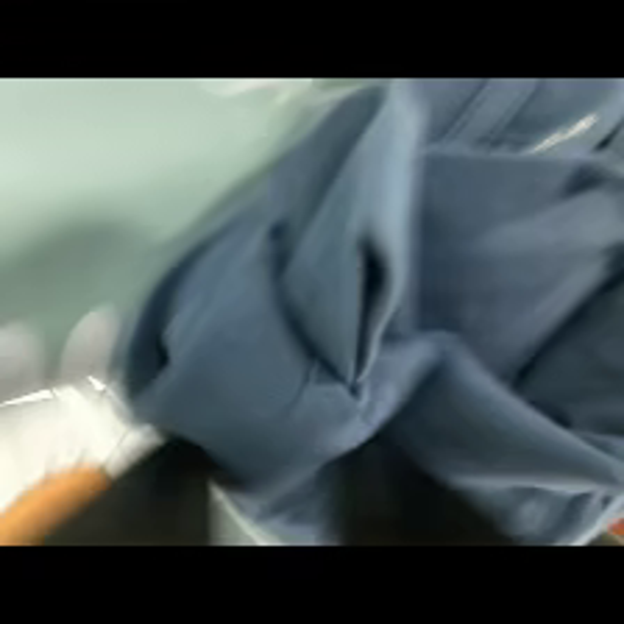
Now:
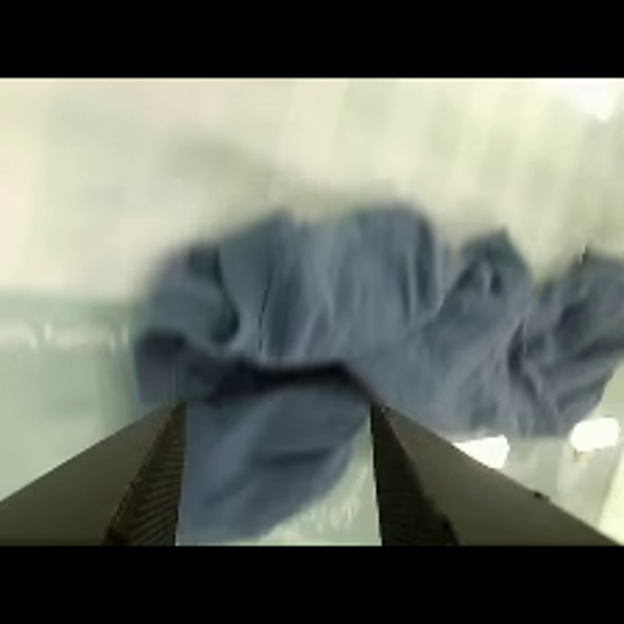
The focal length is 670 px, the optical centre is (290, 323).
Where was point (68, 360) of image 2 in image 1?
out of view
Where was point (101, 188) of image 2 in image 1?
out of view
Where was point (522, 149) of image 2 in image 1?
out of view
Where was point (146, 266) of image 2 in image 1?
out of view
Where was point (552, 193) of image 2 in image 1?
out of view
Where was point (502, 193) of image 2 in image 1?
out of view
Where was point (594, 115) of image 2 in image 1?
out of view
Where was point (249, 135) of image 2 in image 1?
out of view
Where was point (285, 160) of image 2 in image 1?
out of view
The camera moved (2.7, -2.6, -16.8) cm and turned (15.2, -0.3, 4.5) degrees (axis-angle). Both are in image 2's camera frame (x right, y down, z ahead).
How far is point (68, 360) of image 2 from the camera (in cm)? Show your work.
In image 1: out of view, so can't triangulate
Estimated depth ≈ 28.1 cm
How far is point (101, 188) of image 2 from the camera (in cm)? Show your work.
In image 1: out of view, so can't triangulate
Estimated depth ≈ 27.7 cm
